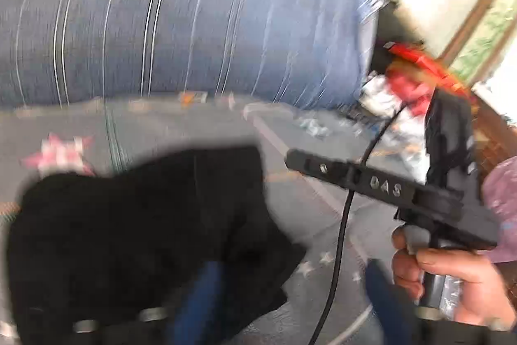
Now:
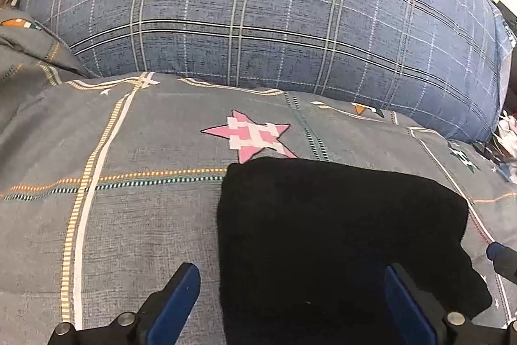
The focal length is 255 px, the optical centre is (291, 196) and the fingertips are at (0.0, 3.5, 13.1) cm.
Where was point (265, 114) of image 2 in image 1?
[77, 129]
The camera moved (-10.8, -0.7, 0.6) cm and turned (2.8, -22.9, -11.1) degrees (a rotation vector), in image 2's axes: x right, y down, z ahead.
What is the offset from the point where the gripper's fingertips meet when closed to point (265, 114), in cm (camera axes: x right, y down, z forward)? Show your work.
Same point in image 1: (77, 129)
Lens distortion: too large to triangulate
Estimated depth ≈ 31.2 cm
Right of the camera ≈ -3.2 cm
Down from the camera ≈ -10.4 cm
Offset = (right, down, depth) − fingertips = (-3.2, -10.4, 31.2) − (0.0, 3.5, 13.1) = (-3.2, -13.9, 18.1) cm
Between the fingers? no
